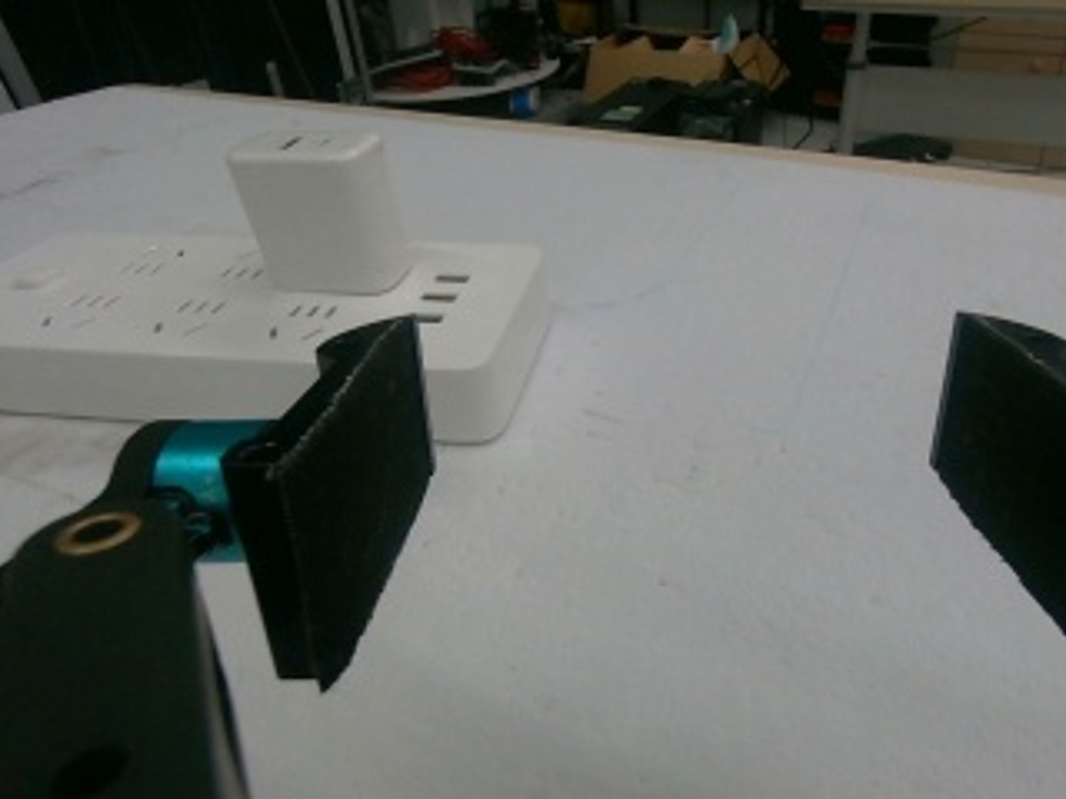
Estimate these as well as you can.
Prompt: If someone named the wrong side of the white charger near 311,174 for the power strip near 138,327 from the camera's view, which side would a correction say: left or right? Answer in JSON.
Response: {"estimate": "left"}

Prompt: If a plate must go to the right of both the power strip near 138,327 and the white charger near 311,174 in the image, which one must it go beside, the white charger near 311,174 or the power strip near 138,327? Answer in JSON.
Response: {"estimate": "the white charger"}

